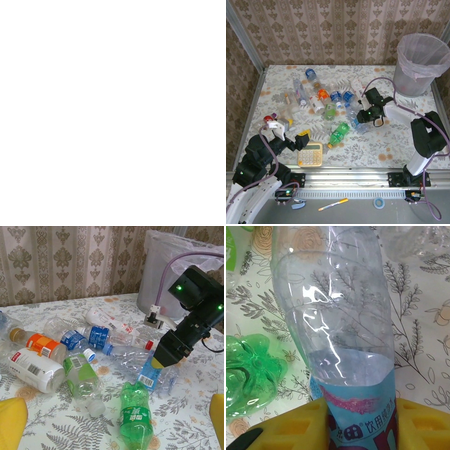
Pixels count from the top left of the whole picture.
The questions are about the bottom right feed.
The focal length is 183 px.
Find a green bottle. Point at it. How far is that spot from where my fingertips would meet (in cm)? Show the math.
Where the fingertips would meet: pixel (361, 407), depth ~ 9.3 cm
Green bottle: pixel (241, 375), depth ~ 12.0 cm
Forward = object depth - fingertip depth = 12.0 - 9.3 = 2.7 cm
Right of the fingertips ~ -8.0 cm
Down from the fingertips ~ -1.1 cm
Straight-line distance = sqrt(forward**2 + right**2 + down**2) = sqrt(2.7**2 + (-8.0)**2 + (-1.1)**2) = 8.5 cm
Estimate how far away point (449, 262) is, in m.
0.117
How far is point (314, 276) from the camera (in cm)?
14.7
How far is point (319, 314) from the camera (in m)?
0.146
